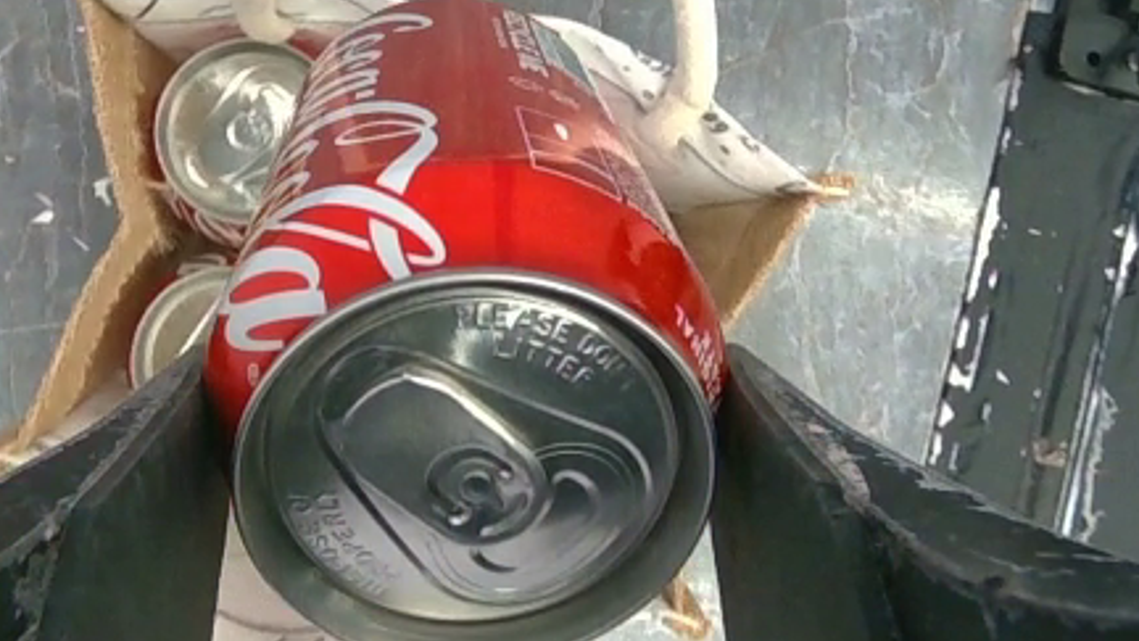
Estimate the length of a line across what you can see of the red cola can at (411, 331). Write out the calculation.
True size ≈ 5.8 cm
Edges: (214, 331), (721, 331)
Apparent size = 721 − 214 = 507 px
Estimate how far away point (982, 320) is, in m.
0.425
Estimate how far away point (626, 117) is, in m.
0.277
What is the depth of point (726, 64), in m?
0.421
